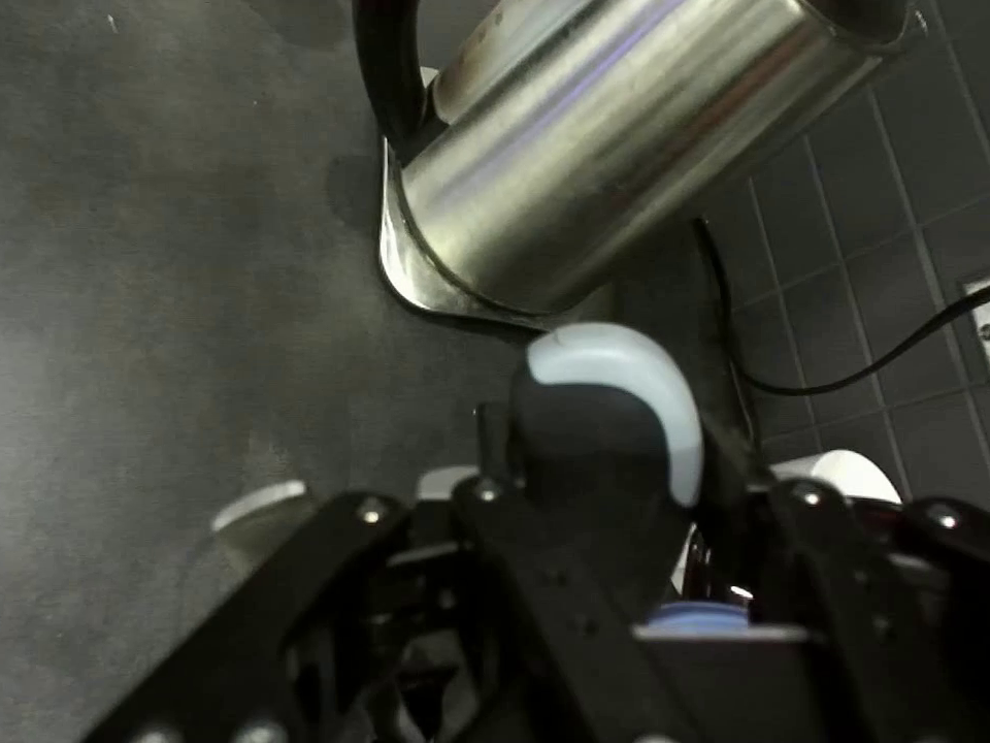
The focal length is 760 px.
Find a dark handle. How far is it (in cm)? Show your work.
Pixel: (382, 70)
Endpoints: (364, 83), (421, 77)
Apparent size = √((421 − 364)² + (83 − 77)²) = 57 px
Actual size ≈ 2.7 cm
Distance = focal length × actual size ÷ apparent size = 760 × 2.7 ÷ 57 = 36.0 cm
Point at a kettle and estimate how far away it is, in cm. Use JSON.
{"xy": [602, 99], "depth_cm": 31.4}
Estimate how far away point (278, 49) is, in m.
0.438
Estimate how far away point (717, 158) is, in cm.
31.9
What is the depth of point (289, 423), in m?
0.373
